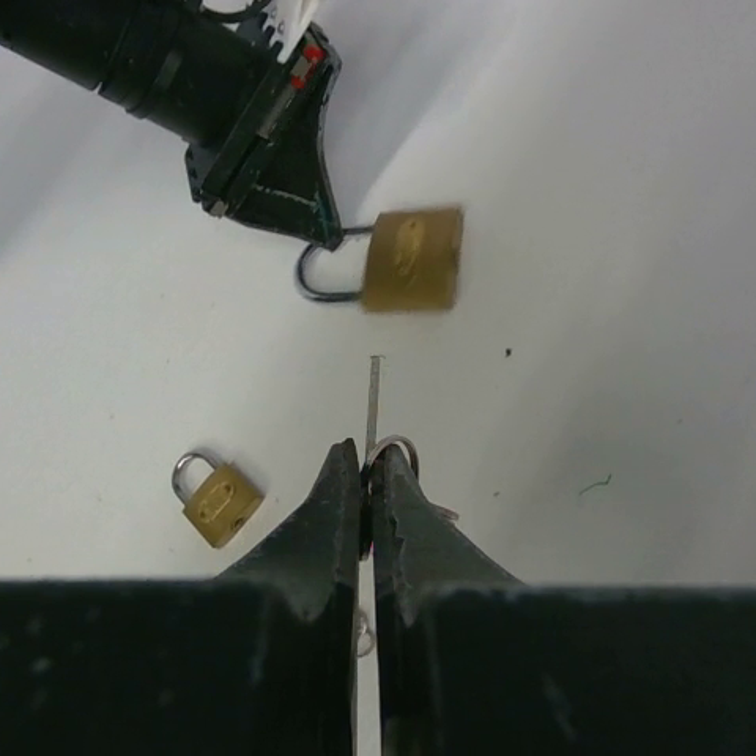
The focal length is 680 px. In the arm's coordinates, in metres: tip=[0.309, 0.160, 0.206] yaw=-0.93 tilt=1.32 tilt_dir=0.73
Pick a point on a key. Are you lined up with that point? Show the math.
Key: at (374, 402)
Spot straight below the gripper: (506, 576)
Error right in the image ≈ -0.065 m
Error up in the image ≈ 0.095 m
Image right, in the arm's axes = (cos(yaw), sin(yaw)) = (cos(-0.93), sin(-0.93)) = (0.598, -0.802)
Image up, in the arm's axes = (-sin(yaw), cos(yaw)) = (0.802, 0.598)
Move = error right · image right + error up · image up = -0.065 · (0.598, -0.802) + 0.095 · (0.802, 0.598) = (0.037, 0.109) m
Target = tip + move = (0.309, 0.160) + (0.037, 0.109) = (0.346, 0.269) m
Length of the move = √(0.037² + 0.109²) = 0.115 m
Lined up (within 0.02 m)? 0.115 ≥ 0.02, so no
